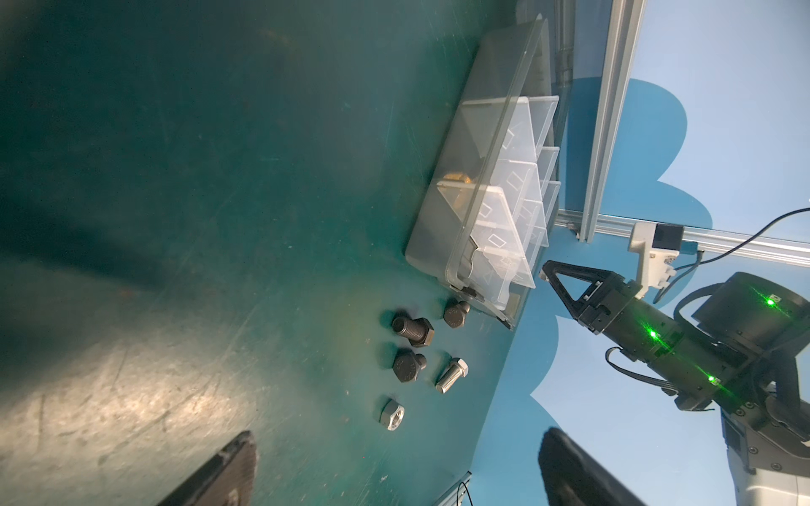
How far sideways must you move the gripper to be aligned with the silver screw at pixel (457, 371)? Answer in a sentence.
Answer:
It comes to 7.3 centimetres right.
How far sideways must you move the gripper to be aligned with the dark screw at pixel (414, 329)? Answer in a sentence.
Answer:
It comes to 1.2 centimetres right.
what depth is the silver screw at pixel (457, 371) at
Tell me briefly.
Answer:
Close to 36.9 centimetres.
Advance the TCP 20 centimetres along its approach direction: would it remain short of the dark screw at pixel (414, 329)? Answer yes or no.
Answer:
no
